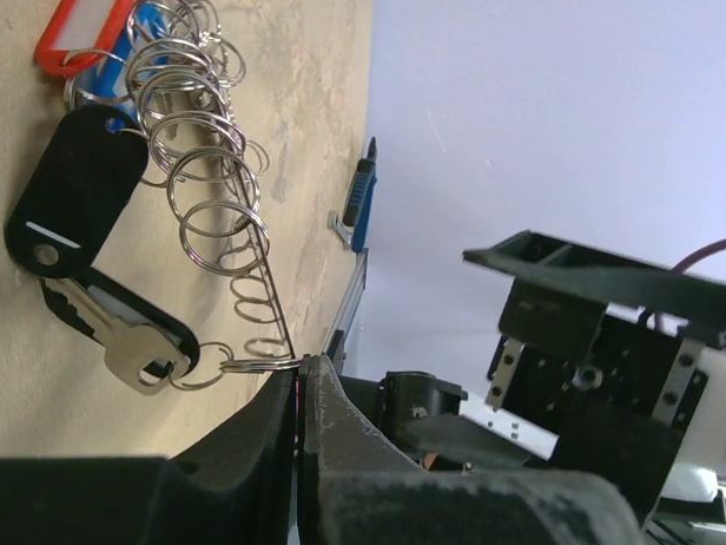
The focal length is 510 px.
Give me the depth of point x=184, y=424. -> 9.6 inches
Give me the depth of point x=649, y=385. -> 10.2 inches
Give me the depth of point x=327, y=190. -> 19.4 inches
